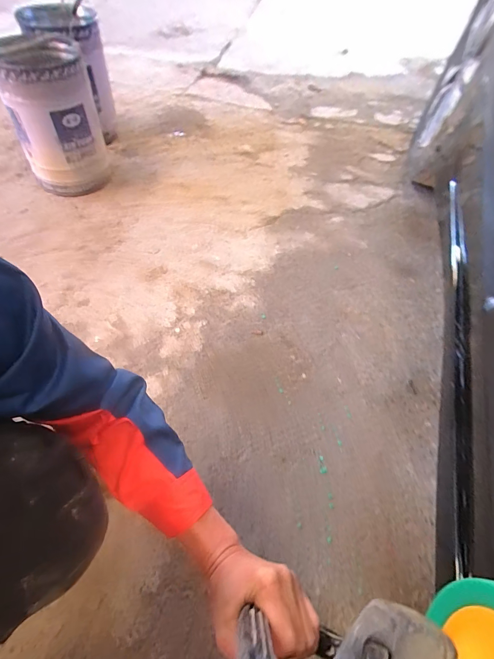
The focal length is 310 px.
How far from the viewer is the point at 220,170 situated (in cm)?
133.9

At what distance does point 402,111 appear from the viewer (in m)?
1.928

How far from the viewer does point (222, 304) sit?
85.6 cm

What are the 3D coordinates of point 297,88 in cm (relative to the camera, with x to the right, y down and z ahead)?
(30.6, -152.4, 219.6)

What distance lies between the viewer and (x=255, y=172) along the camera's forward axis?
53.45 inches

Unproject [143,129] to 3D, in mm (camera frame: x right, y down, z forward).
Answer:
(-510, -958, 1577)

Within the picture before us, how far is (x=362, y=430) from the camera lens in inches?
26.91

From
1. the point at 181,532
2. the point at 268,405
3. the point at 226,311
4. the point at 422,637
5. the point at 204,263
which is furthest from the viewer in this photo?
the point at 204,263

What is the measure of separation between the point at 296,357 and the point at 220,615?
57.9 centimetres

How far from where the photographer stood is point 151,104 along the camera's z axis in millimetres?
1735

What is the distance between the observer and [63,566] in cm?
18.8

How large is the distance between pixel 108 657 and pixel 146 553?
0.143 meters

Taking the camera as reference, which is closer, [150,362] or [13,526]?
[13,526]

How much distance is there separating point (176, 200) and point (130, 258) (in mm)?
349

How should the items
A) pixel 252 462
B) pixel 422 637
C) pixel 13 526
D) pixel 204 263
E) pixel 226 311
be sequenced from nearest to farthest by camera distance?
pixel 13 526 < pixel 422 637 < pixel 252 462 < pixel 226 311 < pixel 204 263

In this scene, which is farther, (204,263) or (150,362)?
(204,263)

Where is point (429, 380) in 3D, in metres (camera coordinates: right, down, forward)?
(0.443, 0.133, 0.788)

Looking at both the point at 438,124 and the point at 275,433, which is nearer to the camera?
the point at 275,433

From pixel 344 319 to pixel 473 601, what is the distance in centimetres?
68.4

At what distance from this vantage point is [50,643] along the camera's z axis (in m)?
0.412

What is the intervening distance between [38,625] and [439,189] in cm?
158.0

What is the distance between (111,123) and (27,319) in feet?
4.704

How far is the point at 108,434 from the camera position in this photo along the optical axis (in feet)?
1.100
